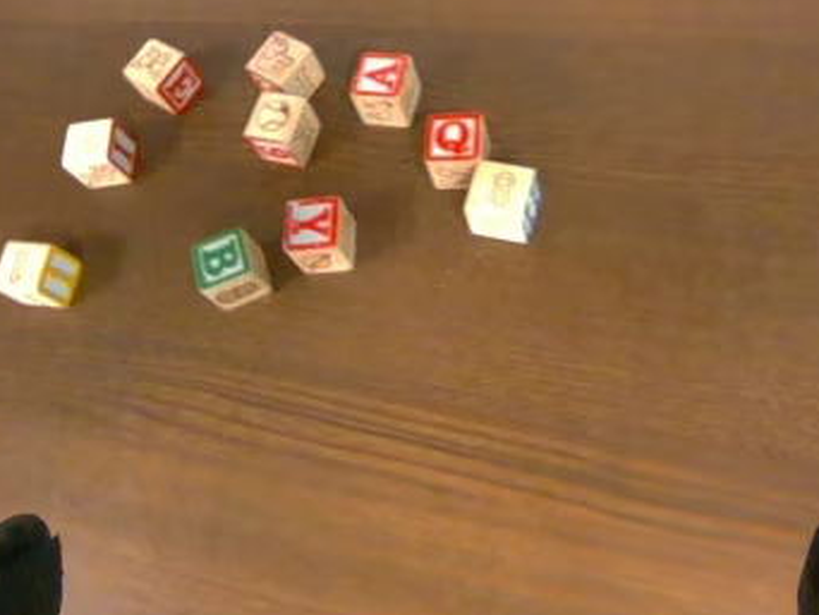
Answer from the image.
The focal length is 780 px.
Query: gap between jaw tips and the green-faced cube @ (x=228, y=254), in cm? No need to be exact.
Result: Roughly 35 cm.
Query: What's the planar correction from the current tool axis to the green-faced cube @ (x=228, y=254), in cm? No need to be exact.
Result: Move the gripper 11 cm left and 9 cm down.
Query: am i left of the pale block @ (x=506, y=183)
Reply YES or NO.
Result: YES
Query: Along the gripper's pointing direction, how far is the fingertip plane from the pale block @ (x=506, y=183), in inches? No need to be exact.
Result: About 13 in along the axis.
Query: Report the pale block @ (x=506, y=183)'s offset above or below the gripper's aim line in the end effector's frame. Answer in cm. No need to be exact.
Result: For the arm to point straight at the pale block @ (x=506, y=183), its up/down shift in the gripper's frame is 5 cm down.
